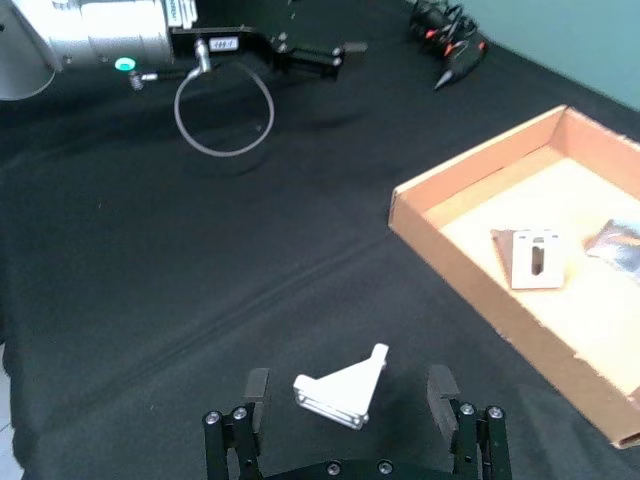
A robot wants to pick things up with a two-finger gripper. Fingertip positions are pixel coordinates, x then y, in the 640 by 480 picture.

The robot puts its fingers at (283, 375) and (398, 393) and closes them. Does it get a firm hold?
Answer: Yes

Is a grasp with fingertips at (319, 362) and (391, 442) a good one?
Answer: Yes

